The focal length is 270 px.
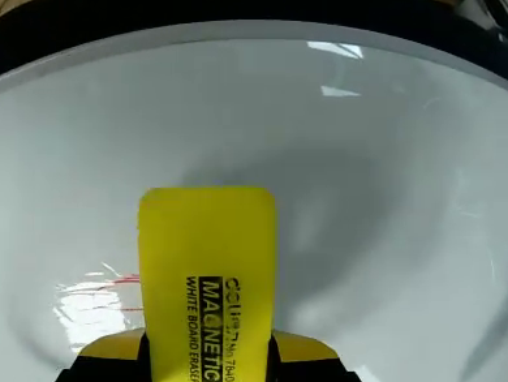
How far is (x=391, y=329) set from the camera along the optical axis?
0.154m

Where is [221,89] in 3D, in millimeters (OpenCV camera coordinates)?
(-16, -57, 145)

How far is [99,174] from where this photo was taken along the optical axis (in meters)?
0.131

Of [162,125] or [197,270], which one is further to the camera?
[162,125]

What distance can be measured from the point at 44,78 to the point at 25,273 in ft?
0.414

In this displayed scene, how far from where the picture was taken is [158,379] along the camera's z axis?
85mm

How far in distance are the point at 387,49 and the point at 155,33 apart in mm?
161

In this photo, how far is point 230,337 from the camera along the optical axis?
3.60 inches

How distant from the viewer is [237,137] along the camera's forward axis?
14.4 centimetres

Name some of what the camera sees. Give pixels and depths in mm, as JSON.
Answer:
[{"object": "eraser", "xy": [209, 287], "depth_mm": 92}]

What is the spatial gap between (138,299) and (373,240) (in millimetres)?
139

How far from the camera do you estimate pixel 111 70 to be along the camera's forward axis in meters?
0.136

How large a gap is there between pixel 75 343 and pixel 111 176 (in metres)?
0.105

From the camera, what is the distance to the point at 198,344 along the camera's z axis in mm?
89

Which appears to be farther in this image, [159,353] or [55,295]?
[55,295]

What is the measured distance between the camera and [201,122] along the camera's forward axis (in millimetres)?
142

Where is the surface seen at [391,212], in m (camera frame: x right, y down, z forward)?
(0.087, 0.012, 0.157)

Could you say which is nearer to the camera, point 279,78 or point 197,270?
point 197,270
